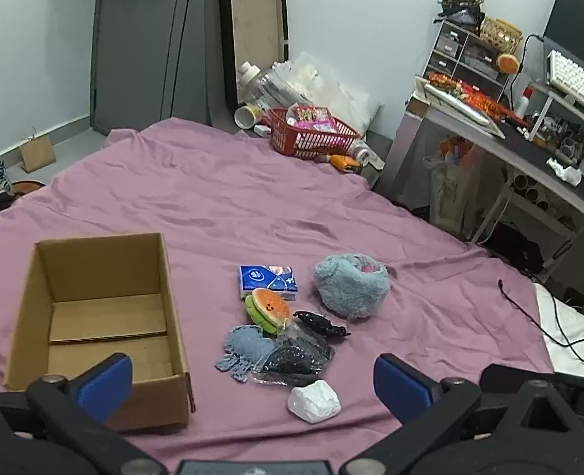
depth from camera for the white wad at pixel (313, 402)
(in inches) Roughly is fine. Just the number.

14

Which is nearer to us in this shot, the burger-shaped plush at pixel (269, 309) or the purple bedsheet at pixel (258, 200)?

burger-shaped plush

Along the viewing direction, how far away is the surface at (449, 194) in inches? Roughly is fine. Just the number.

40

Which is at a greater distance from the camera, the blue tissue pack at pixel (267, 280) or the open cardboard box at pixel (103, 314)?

blue tissue pack

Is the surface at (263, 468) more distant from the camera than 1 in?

Yes

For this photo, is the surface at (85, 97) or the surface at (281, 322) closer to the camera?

surface at (281, 322)

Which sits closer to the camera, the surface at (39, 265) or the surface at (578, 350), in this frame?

surface at (39, 265)

